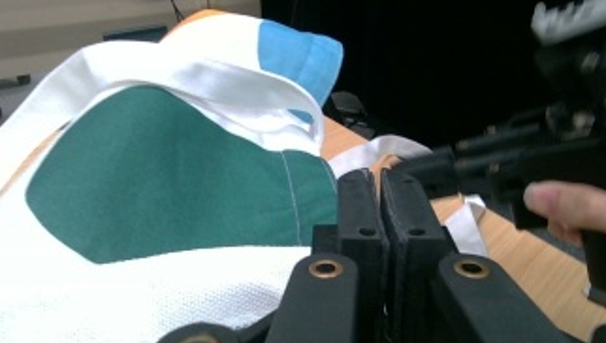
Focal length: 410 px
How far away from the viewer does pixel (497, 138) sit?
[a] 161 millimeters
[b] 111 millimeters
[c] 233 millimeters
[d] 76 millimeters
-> [c]
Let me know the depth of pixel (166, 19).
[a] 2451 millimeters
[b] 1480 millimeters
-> [b]
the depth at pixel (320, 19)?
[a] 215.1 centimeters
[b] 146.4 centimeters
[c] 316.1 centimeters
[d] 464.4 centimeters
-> [b]
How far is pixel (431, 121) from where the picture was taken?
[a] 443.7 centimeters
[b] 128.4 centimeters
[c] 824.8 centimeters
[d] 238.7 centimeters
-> [b]
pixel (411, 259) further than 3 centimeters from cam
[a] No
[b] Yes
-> [b]
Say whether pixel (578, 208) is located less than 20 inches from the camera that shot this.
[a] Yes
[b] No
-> [a]
